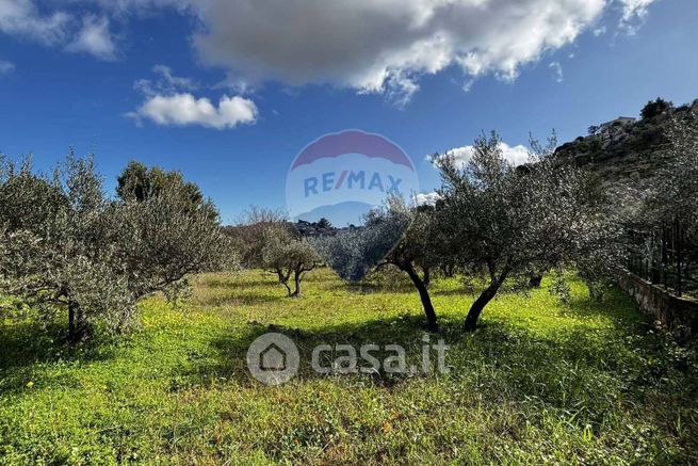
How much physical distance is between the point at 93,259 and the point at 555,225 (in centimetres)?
1241

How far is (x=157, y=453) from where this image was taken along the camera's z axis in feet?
17.1

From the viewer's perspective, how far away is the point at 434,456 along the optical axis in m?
4.77

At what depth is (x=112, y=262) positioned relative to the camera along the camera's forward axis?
999 cm

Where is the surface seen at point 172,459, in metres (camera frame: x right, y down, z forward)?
(-2.51, 3.21, 5.05)

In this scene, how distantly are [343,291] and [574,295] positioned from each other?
45.7 ft

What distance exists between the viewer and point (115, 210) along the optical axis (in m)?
10.7

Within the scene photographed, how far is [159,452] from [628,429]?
6814 millimetres

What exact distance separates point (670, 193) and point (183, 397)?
45.5 feet

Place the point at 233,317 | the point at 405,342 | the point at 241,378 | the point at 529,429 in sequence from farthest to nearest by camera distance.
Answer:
the point at 233,317 > the point at 405,342 > the point at 241,378 > the point at 529,429

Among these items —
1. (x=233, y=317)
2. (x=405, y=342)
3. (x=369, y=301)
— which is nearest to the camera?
(x=405, y=342)

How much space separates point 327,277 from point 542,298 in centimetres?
2153

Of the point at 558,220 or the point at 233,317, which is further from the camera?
the point at 233,317

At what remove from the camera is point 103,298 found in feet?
27.8

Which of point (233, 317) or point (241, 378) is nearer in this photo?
point (241, 378)

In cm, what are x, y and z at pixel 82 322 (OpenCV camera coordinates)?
(-749, 252, 998)

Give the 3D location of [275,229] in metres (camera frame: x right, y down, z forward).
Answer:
(-6.97, -0.30, 33.66)

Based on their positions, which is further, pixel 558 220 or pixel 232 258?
pixel 232 258

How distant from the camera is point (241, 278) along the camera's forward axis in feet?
113

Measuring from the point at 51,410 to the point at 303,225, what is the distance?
30317 mm

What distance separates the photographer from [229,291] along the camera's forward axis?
25.0 metres

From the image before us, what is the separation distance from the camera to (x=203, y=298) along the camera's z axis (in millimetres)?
21266

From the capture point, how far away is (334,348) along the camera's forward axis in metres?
10.6
